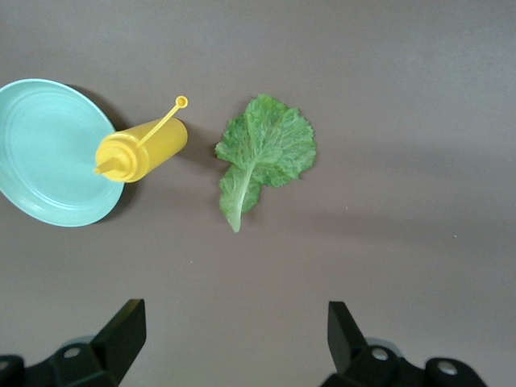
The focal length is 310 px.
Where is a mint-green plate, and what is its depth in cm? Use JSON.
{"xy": [52, 128], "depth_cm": 41.6}
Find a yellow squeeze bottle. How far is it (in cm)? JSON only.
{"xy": [131, 152], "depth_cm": 26.8}
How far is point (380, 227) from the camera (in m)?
0.43
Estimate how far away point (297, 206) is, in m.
0.43
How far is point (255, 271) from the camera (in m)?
0.47
